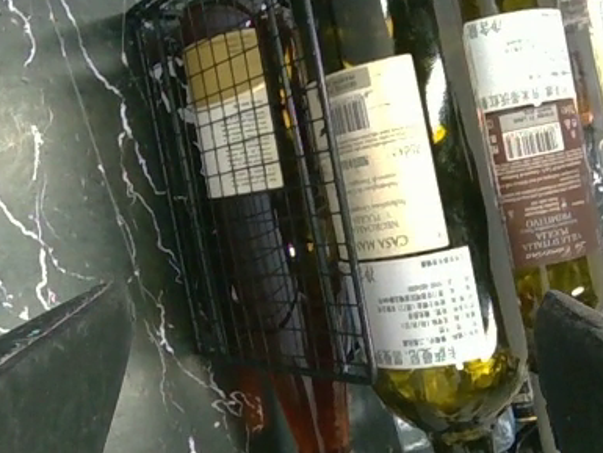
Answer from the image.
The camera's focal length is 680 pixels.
Q: i need the depth for the rack at x=184, y=79
A: approx. 37 cm
Q: Of the point at x=108, y=358 and the point at x=559, y=61, which sits deeper in the scene?
A: the point at x=559, y=61
Q: Work out how far the point at x=163, y=253 is from the camera's viewpoint.
A: approx. 39 cm
Q: Find which of the point at x=586, y=195 and the green bottle at x=397, y=187 lies farther from the camera.
A: the point at x=586, y=195
Q: Depth reading at the point at x=312, y=370?
A: approx. 31 cm
